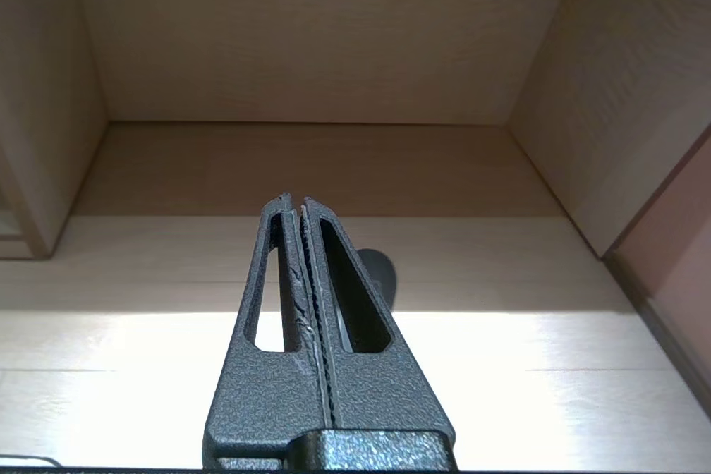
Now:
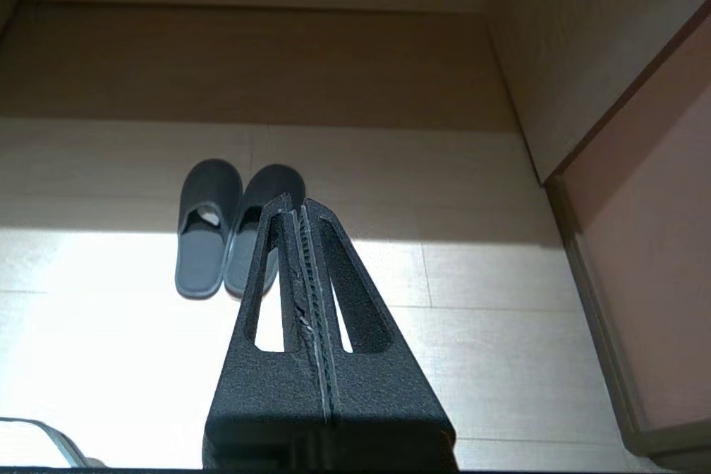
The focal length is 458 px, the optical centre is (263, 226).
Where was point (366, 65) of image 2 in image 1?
[420, 167]
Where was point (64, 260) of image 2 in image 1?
[185, 341]
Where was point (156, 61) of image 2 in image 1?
[238, 168]
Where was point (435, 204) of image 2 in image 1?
[511, 279]
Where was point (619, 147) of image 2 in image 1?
[673, 219]
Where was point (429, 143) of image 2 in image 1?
[491, 228]
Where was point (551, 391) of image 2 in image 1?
[672, 445]
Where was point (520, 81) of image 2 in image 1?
[558, 175]
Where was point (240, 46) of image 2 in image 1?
[308, 155]
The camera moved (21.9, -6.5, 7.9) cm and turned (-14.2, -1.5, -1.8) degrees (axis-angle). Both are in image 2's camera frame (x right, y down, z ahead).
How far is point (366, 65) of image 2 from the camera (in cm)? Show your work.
In image 1: (420, 167)
Lens distortion: small
Corrected for the turn = (420, 167) rotated by (14.2, 1.5, 1.8) degrees = (448, 50)
Shift in x = 448 - 366 = 82 px
Pixels from centre = 448 - 263 = 185 px
Depth = (focal length * move right - pixels from centre * move ahead) / shift = (458 * 21.9 - 185 * 7.9) / 82 = (10030.2 - 1461.5) / 82 = 8568.7 / 82 = 104.5 cm
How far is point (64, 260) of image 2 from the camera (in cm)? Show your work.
In image 1: (185, 341)
Lens distortion: small
Corrected for the turn = (185, 341) rotated by (14.2, 1.5, 1.8) degrees = (198, 223)
Shift in x = 198 - 64 = 134 px
Pixels from centre = 198 - 263 = -65 px
Depth = (focal length * move right - pixels from centre * move ahead) / shift = (458 * 21.9 - (-65) * 7.9) / 134 = (10030.2 - (-513.5)) / 134 = 10543.7 / 134 = 78.7 cm
